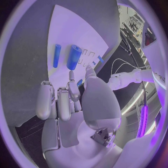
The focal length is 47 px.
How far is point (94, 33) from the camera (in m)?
0.131
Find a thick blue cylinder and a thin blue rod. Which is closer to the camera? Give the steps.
Thick blue cylinder: pixel (74, 57), depth ~ 12.0 cm
Thin blue rod: pixel (56, 55), depth ~ 9.1 cm
Comparison: 9.1 < 12.0
Answer: thin blue rod
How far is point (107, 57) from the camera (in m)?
0.483
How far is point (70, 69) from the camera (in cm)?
14.5
